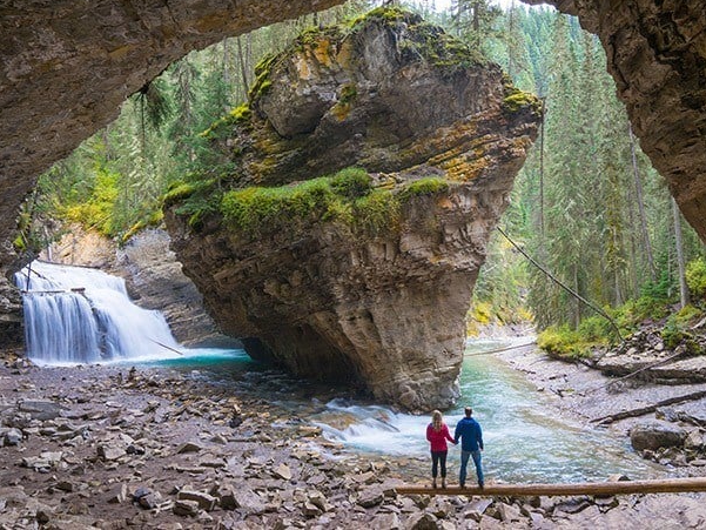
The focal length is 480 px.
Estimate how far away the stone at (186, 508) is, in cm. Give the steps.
Opposite edges: (172, 508), (200, 509)
Physical size ≈ 38.3 cm
Apparent size = √((200 − 172)² + (509 − 508)²) = 28 px
Distance from the camera = focal length × physical size / apparent size = 480 × 38.3 / 28 = 656.6 cm
